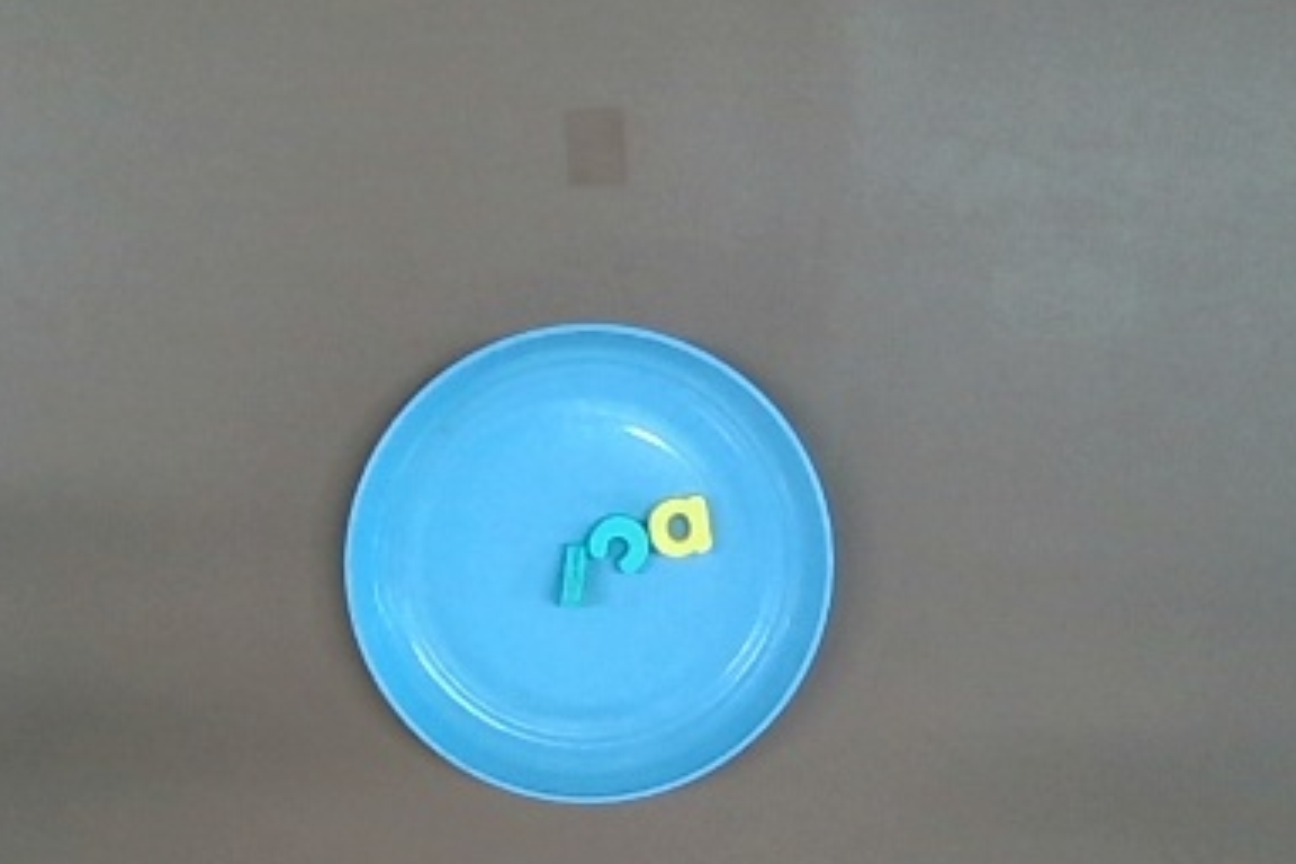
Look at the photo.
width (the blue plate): 7.8 in
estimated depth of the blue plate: 22.1 in
